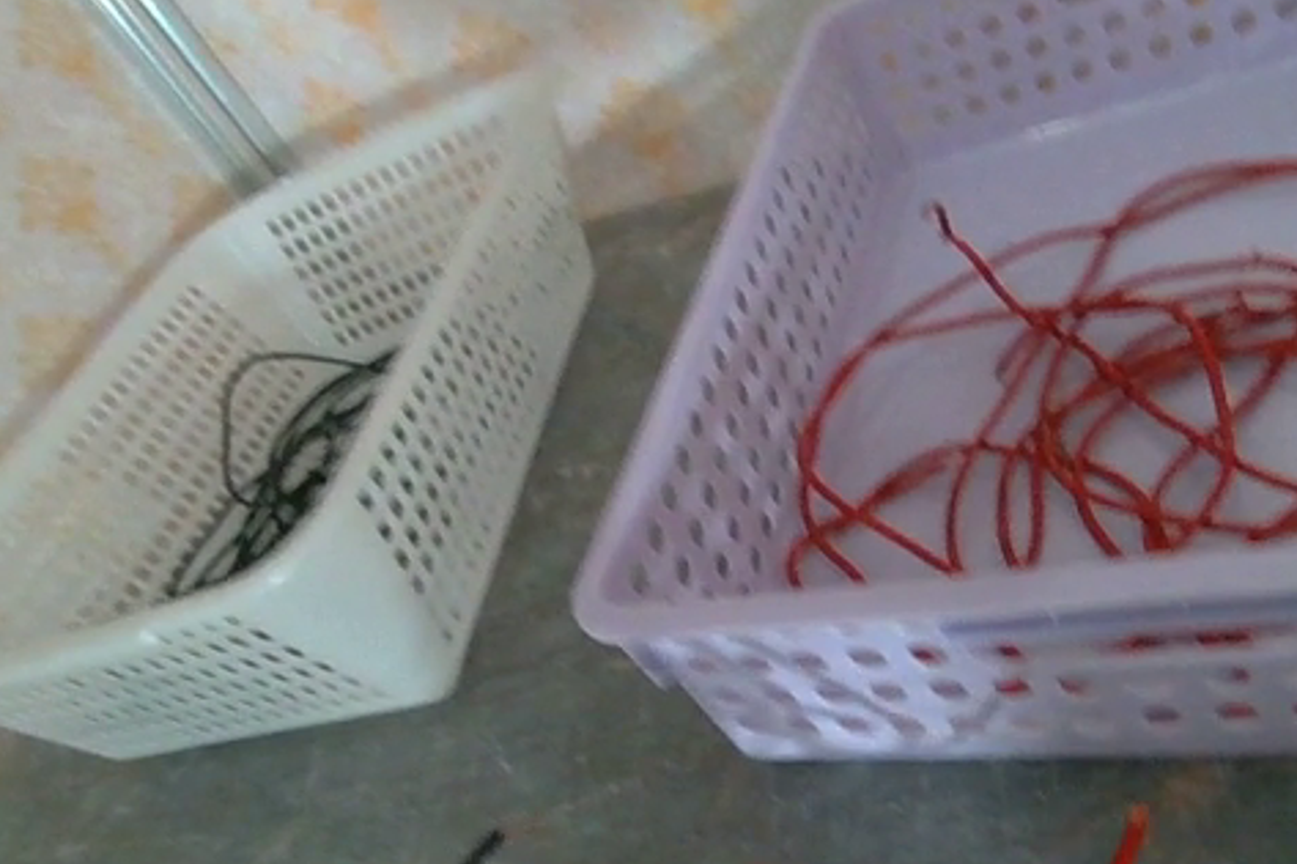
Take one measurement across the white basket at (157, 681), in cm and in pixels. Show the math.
True size: about 33.4 cm
Opposite edges: (91, 750), (561, 146)
Size in pixels = sqrt((561 - 91)^2 + (750 - 146)^2) = 765 px
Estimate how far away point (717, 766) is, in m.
0.32
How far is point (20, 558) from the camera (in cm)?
47.4
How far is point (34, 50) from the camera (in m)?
0.63
